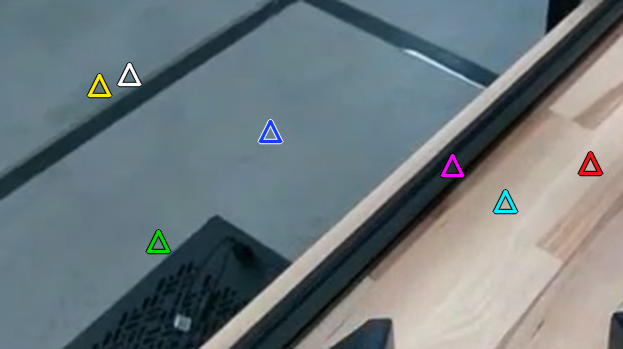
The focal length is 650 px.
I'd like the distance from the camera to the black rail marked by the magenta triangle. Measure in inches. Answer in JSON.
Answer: {"answer_in": 17.9}
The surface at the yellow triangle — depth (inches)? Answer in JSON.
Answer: {"answer_in": 82.8}
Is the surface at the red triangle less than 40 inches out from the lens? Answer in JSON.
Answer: {"answer": true}
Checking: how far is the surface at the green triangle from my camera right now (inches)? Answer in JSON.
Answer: {"answer_in": 64.2}
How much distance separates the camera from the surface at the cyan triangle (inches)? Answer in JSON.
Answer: {"answer_in": 17.3}
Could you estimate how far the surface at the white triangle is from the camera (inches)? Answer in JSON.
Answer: {"answer_in": 83.0}
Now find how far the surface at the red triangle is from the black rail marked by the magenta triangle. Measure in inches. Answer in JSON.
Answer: {"answer_in": 4.0}
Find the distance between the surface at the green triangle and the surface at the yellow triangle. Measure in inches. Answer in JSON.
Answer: {"answer_in": 26.8}
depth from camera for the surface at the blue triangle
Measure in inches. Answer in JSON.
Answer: {"answer_in": 71.8}
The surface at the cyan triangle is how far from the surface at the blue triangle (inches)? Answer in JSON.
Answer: {"answer_in": 55.5}
